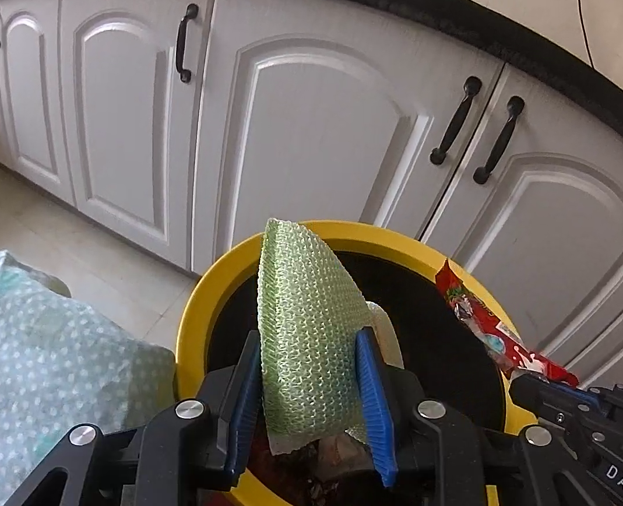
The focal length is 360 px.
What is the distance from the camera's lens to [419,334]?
0.349 metres

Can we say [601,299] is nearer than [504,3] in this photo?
Yes

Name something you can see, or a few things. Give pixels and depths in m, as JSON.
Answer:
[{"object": "sponge", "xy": [300, 329], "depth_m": 0.112}, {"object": "bin", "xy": [202, 307], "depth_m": 0.230}]

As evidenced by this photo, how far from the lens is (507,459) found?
6.2cm

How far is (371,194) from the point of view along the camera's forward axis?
509 millimetres

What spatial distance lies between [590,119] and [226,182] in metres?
0.558

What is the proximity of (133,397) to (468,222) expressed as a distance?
0.466 m

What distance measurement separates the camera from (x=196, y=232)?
0.689 meters

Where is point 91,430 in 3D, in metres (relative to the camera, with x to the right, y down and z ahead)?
(-0.050, 0.040, 0.063)

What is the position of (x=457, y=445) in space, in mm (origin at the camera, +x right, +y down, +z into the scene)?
(30, 39, 62)

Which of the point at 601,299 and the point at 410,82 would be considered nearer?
the point at 410,82

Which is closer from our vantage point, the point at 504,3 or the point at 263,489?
the point at 263,489

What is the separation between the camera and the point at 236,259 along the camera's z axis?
0.883 ft

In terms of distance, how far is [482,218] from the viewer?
0.463m

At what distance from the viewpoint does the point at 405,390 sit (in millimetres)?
85

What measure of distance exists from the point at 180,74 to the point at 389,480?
57.4 centimetres

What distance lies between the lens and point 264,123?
1.638ft

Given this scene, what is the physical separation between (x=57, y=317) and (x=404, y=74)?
0.426 meters
